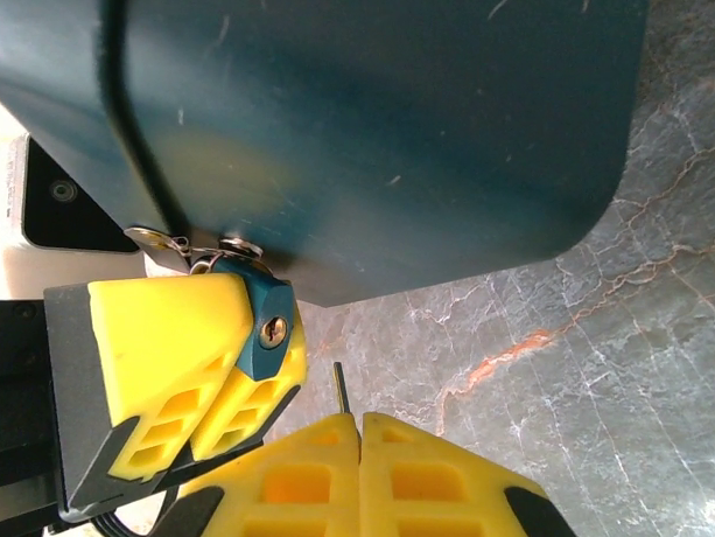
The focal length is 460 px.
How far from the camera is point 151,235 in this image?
108mm

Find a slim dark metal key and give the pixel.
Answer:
[342, 388]

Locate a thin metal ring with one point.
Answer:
(201, 264)

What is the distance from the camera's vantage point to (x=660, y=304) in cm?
11.4

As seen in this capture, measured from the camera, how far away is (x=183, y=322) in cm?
10.4

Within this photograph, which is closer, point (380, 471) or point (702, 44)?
point (380, 471)

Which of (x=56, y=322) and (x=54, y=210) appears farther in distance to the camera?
(x=54, y=210)

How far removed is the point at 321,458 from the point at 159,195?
54mm

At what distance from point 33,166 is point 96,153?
0.112 m

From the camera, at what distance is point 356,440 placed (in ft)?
0.257

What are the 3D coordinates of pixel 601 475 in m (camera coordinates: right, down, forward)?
(0.073, 0.062, 0.135)

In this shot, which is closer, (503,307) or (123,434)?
(123,434)

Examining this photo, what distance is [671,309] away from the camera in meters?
0.112

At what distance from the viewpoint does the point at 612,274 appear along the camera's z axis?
0.414ft

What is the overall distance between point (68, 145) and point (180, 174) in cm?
1.5

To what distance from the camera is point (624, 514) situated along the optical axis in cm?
12.8

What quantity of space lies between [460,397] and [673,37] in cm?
14.7

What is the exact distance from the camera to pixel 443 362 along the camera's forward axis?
20.8 centimetres

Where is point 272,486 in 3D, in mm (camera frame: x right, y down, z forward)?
(-13, 34, 72)

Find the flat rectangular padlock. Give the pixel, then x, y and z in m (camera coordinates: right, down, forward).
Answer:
(266,320), at (-0.021, 0.012, 0.107)
